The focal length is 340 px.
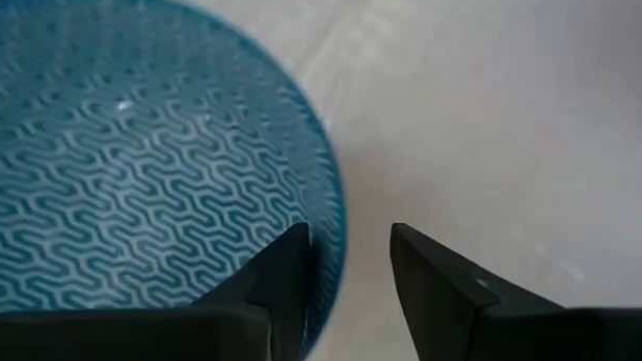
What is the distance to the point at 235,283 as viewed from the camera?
0.221 feet

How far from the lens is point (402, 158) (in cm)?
13.6

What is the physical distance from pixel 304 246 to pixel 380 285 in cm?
5.7

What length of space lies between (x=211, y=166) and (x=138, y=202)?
1.11 inches

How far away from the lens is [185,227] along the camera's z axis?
11.9cm

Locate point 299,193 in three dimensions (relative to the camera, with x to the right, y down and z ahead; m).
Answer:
(-0.007, 0.004, 0.116)

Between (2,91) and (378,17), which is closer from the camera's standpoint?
(2,91)

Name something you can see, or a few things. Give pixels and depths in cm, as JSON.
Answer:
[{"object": "small bowl", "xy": [137, 168], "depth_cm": 11.9}]

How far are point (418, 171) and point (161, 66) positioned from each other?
10.1 centimetres

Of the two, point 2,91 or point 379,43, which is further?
point 379,43

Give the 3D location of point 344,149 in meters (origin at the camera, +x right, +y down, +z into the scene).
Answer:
(0.009, -0.012, 0.136)

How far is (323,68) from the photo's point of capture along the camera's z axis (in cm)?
13.8

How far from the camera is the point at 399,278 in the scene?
97 millimetres

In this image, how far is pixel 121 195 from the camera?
0.118 m

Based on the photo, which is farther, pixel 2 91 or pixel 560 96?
pixel 560 96

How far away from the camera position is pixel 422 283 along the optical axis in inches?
3.17

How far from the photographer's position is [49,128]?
0.370 ft

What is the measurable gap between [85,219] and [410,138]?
0.402ft
